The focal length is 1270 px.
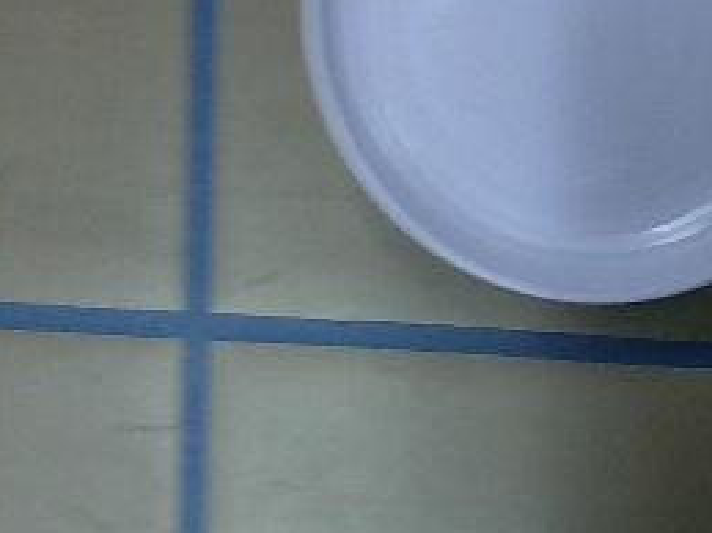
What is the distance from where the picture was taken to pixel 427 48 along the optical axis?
1.488 ft

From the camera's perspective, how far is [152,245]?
1.566 feet

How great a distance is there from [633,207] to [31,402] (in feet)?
0.765

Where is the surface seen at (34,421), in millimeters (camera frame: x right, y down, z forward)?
(-118, 58, 489)

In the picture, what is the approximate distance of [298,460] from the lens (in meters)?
0.479

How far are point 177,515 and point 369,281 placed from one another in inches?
4.49

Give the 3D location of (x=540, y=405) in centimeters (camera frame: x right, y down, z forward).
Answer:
(6.8, 5.2, 46.8)

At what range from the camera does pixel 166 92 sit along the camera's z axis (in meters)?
0.471

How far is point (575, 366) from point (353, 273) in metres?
0.089

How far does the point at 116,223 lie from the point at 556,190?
161 millimetres

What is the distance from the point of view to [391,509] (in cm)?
47.8

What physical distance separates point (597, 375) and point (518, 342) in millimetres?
32

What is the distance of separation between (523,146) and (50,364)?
0.192 metres

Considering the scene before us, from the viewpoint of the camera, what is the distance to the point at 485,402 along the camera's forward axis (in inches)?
18.51

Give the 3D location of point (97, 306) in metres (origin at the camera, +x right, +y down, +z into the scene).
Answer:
(-0.094, 0.015, 0.482)

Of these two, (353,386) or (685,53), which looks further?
(353,386)

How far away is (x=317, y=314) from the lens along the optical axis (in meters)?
0.474

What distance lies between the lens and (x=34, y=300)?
484 millimetres

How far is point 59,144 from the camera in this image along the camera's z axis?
477 mm
